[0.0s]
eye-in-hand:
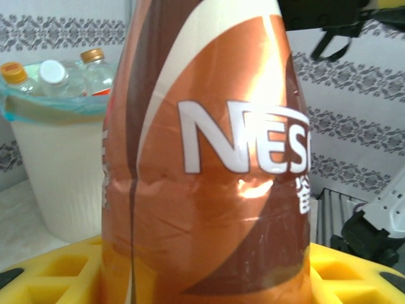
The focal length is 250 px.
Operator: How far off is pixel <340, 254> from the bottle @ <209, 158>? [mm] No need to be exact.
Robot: 53 mm
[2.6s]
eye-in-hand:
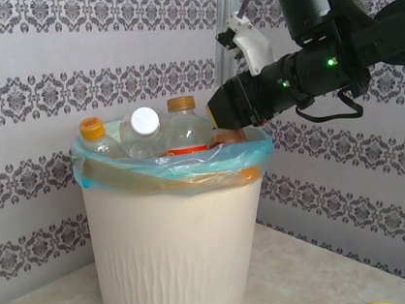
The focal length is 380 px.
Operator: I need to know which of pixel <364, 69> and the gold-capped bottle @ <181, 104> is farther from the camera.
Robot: the gold-capped bottle @ <181, 104>
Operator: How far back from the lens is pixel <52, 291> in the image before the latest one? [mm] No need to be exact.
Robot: 58 mm
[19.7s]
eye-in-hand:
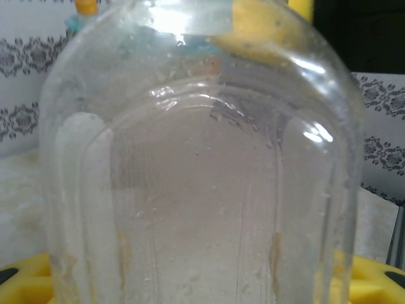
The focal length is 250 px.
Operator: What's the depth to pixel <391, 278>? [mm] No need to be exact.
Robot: 61 mm
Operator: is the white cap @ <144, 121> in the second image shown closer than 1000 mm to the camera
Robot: yes
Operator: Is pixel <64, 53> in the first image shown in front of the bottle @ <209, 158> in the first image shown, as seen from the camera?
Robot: no
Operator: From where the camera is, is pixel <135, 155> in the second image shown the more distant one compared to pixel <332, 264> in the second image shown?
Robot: no
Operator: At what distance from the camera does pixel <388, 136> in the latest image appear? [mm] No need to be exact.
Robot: 618 mm
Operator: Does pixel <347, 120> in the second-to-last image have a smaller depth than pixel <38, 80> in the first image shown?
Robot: no
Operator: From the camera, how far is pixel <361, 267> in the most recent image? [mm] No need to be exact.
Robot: 66 mm
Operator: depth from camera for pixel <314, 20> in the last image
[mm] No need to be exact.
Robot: 112 mm
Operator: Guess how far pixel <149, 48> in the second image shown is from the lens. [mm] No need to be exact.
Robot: 779 mm
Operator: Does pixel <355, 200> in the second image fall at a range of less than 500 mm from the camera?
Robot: no
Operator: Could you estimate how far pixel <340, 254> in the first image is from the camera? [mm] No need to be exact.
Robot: 73 mm
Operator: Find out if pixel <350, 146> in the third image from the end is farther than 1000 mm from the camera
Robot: no
